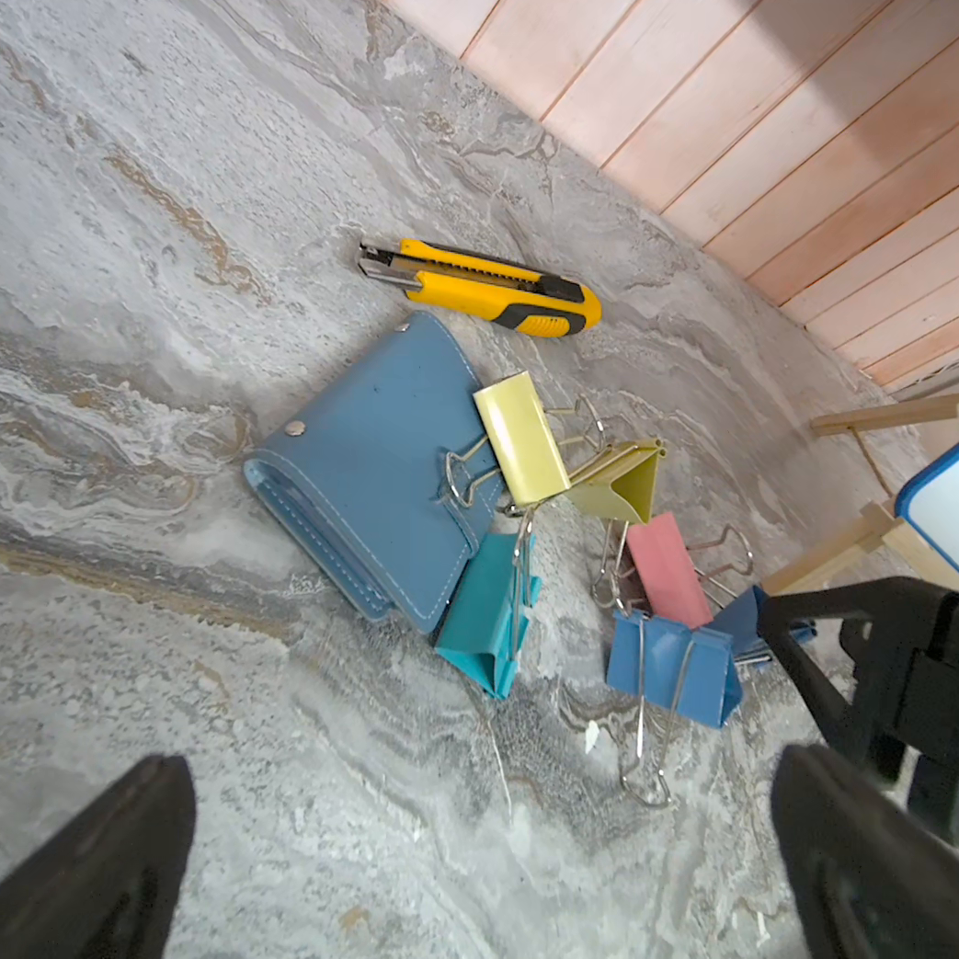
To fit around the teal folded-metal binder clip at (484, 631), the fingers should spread 2.5 centimeters.
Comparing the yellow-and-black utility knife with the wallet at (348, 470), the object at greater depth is the yellow-and-black utility knife.
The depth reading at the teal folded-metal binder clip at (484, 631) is 21.4 centimeters.
